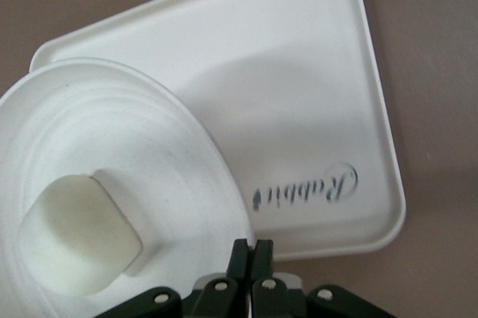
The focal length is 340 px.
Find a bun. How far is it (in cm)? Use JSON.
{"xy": [82, 234], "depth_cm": 17.4}
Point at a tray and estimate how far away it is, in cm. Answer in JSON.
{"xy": [300, 98], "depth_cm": 25.4}
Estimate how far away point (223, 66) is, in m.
0.266
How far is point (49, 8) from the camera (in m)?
0.317
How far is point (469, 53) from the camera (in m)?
0.223
